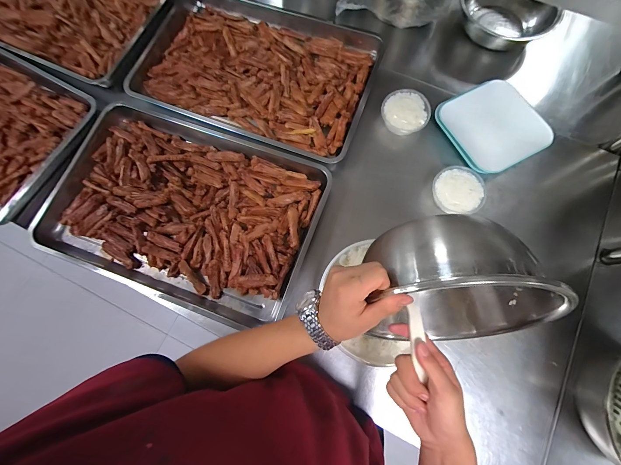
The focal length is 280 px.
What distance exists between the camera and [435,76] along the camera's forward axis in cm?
78.0

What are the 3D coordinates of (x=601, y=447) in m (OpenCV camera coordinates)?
(0.544, 0.402, 0.524)

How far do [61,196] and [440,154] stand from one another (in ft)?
3.078

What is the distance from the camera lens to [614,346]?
0.568 meters

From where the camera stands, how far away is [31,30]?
0.983 m

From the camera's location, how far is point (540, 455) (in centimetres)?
54.2

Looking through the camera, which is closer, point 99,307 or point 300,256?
point 300,256

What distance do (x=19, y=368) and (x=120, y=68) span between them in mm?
1104

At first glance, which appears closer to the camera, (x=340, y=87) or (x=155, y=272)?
(x=155, y=272)

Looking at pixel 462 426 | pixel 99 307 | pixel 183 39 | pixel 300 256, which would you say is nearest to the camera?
pixel 462 426

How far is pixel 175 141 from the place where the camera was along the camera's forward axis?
2.284 ft

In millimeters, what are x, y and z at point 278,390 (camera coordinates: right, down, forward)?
(-41, 203, 361)

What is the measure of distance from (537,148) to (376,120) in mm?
385

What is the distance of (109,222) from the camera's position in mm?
652

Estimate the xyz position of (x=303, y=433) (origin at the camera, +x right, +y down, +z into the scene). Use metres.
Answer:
(-0.008, 0.223, 0.310)

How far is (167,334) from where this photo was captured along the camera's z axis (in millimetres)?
1405

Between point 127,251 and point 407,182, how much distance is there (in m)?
0.695

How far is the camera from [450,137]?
27.57 inches

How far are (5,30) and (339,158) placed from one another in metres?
1.346

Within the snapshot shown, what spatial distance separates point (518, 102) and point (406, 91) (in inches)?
10.53

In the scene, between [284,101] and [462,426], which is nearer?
[462,426]

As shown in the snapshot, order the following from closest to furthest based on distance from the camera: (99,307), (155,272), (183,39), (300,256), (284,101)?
(300,256)
(155,272)
(284,101)
(183,39)
(99,307)

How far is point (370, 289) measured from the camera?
0.304 m
